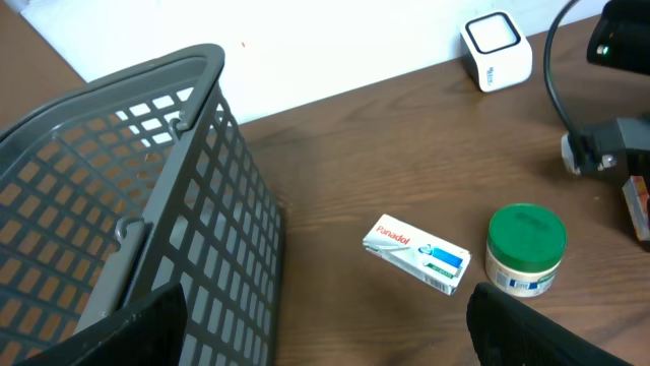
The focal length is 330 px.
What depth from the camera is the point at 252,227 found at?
0.367 m

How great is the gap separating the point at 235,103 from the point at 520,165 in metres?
0.569

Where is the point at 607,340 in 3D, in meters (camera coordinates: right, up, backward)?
(0.265, -0.148, -0.308)

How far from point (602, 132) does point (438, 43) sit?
1.342ft

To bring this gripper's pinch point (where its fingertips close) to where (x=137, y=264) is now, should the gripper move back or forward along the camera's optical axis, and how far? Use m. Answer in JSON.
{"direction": "forward", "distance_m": 0.082}

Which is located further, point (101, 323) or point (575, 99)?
point (575, 99)

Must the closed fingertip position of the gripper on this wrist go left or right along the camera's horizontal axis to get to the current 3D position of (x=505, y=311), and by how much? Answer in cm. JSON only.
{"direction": "right", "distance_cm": 4.2}

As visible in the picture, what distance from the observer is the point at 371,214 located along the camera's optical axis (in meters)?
0.484

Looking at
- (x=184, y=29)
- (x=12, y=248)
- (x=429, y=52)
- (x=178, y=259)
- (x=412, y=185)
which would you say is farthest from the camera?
(x=429, y=52)

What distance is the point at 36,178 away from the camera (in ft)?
1.250

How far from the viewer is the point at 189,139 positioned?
9.62 inches

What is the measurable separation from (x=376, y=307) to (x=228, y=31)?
1.799 ft

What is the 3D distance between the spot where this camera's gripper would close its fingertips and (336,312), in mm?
331

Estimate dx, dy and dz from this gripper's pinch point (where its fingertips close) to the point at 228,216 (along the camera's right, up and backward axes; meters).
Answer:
(-0.093, 0.003, -0.216)

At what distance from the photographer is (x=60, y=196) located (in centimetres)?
41.5

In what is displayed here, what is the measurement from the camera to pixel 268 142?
0.682 meters

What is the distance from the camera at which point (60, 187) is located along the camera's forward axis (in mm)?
404

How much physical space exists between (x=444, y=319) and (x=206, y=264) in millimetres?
259

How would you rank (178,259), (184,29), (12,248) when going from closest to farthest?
1. (178,259)
2. (12,248)
3. (184,29)

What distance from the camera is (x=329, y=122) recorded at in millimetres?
664

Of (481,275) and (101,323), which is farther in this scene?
(481,275)

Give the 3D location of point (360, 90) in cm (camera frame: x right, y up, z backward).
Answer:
(7.0, 19.6, -70.4)

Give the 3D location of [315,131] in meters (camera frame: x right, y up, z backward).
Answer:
(-0.024, 0.102, -0.658)

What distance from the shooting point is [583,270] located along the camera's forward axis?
35.1 centimetres

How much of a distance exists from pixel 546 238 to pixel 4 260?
53.6 cm

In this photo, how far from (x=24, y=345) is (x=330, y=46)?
61.8 centimetres

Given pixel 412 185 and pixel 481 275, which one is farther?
pixel 412 185
